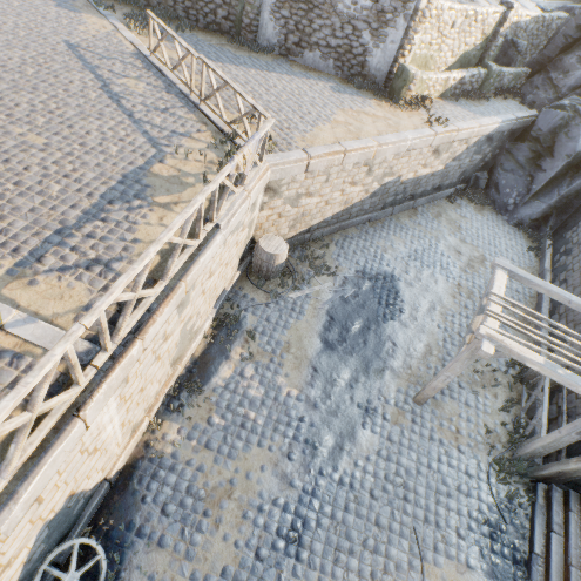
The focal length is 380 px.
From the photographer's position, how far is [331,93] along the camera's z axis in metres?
14.7

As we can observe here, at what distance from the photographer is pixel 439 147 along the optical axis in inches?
592

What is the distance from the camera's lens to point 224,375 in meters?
9.29

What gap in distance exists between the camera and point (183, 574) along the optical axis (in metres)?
6.38

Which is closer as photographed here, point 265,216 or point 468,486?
point 468,486

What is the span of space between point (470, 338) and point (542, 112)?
13.7m

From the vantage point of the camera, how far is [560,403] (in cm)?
1038

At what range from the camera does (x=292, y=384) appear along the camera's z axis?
9.62m

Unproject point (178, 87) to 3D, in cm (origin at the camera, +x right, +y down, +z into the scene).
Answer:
(-353, -628, 1187)

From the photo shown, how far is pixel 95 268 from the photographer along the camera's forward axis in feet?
21.0

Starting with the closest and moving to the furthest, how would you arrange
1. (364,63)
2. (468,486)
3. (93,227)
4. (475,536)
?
(93,227) < (475,536) < (468,486) < (364,63)

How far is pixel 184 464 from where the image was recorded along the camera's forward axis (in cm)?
763

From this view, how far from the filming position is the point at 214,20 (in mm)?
16038

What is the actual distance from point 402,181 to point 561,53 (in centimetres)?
1211

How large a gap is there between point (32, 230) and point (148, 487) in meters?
5.42

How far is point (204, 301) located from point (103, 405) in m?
4.13

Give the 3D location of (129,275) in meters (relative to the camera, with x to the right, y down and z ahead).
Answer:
(-2.21, -0.20, 5.00)

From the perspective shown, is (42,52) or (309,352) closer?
(309,352)

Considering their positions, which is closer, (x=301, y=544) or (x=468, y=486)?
(x=301, y=544)

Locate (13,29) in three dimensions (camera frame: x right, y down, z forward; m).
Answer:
(-8.97, -8.36, 12.00)

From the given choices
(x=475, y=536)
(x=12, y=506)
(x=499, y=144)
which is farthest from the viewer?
(x=499, y=144)

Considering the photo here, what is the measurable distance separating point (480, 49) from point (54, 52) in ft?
57.2

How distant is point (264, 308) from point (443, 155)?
395 inches
